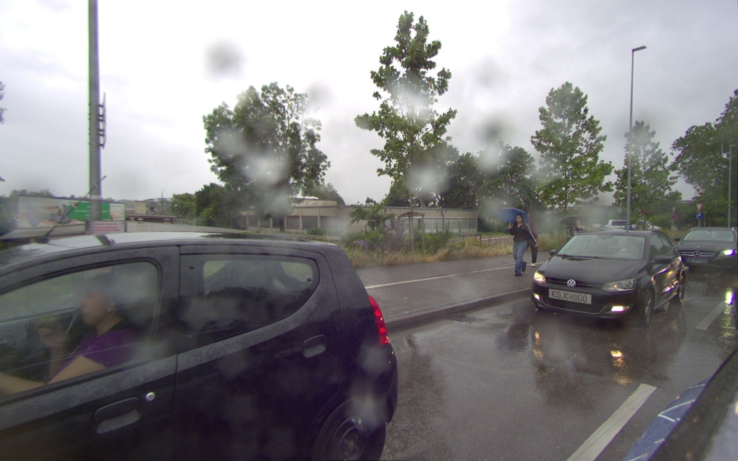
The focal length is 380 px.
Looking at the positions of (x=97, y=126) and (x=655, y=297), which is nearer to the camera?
(x=655, y=297)

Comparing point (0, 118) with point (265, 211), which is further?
point (265, 211)

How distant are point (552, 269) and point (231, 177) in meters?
31.2

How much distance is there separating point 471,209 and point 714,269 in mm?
54283

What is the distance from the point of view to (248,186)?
1286 inches

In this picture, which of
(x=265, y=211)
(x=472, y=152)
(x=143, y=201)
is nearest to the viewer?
(x=265, y=211)

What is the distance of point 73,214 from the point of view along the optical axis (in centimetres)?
4575

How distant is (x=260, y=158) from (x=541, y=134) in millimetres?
21789

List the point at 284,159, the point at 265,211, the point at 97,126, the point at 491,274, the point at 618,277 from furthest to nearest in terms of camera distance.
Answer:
1. the point at 265,211
2. the point at 284,159
3. the point at 491,274
4. the point at 97,126
5. the point at 618,277

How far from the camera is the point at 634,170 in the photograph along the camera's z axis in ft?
93.8

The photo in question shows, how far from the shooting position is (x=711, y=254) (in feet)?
39.8

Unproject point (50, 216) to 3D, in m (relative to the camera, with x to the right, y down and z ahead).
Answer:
(-36.43, -1.13, 44.37)

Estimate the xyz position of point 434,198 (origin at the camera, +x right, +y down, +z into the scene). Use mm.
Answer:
(14497, -5424, 78235)

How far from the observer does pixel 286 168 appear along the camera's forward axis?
36987 mm

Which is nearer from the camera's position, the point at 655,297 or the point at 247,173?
the point at 655,297

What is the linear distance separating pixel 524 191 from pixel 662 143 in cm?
3403

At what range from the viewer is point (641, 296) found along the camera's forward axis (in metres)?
5.52

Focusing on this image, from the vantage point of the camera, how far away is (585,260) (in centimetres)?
585

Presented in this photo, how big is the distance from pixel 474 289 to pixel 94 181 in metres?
7.41

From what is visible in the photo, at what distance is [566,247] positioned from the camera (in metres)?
6.94

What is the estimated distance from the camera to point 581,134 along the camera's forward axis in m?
21.4

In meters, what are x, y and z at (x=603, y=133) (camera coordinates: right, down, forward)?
(12.82, -4.76, 20.42)

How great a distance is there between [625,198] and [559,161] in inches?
476
